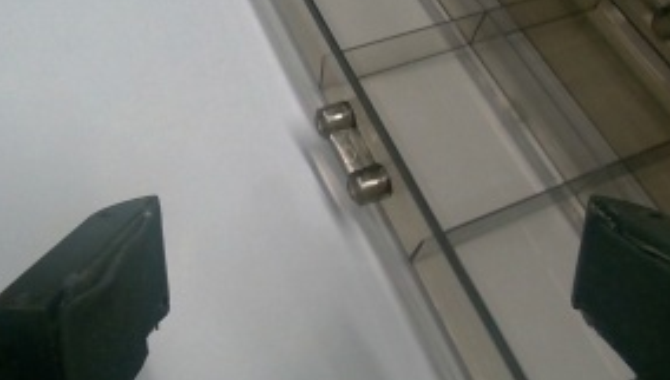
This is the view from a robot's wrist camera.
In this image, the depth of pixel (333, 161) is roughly 7.1 in.
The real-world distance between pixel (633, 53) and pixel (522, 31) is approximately 1.9 in.
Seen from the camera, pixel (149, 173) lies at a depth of 6.6 in.
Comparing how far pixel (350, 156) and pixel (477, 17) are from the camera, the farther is pixel (477, 17).
